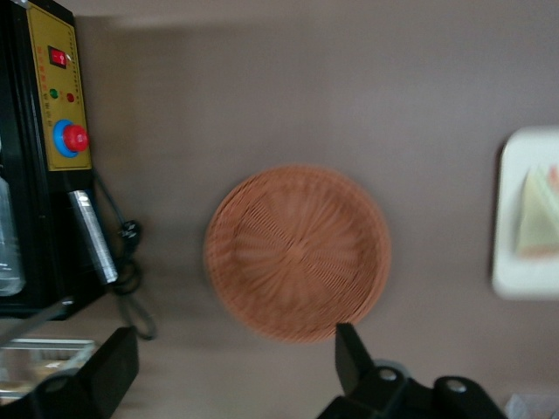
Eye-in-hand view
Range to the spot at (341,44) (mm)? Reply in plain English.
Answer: Depth: 537 millimeters.
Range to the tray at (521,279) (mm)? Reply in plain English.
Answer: Depth: 569 millimeters.
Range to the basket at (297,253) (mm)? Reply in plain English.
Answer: Depth: 587 millimeters.
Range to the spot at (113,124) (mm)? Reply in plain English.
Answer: Depth: 589 millimeters.
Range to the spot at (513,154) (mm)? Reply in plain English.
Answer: Depth: 538 millimeters.
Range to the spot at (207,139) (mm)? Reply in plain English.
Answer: Depth: 579 millimeters.
